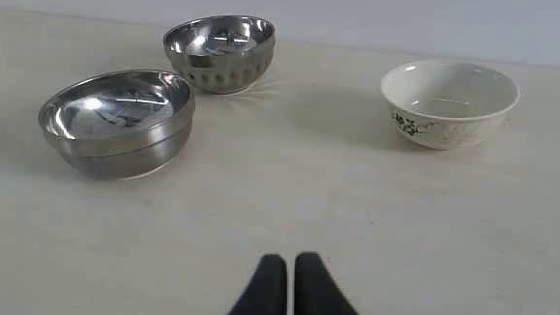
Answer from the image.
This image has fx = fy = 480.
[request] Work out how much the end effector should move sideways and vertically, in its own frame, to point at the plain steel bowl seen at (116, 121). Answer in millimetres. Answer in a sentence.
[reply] Aligning the claw with the plain steel bowl seen at (116, 121) in the gripper's frame takes 172 mm left and 59 mm down.
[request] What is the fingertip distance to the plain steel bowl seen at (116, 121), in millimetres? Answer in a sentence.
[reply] The distance from the fingertips to the plain steel bowl seen at (116, 121) is 406 mm.
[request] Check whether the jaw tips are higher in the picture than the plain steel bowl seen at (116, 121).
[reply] No.
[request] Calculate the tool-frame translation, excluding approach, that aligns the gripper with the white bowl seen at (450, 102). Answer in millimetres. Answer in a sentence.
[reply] Aligning the claw with the white bowl seen at (450, 102) in the end effector's frame takes 174 mm right and 50 mm down.
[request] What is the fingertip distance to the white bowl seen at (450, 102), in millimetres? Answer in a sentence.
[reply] The distance from the fingertips to the white bowl seen at (450, 102) is 439 mm.
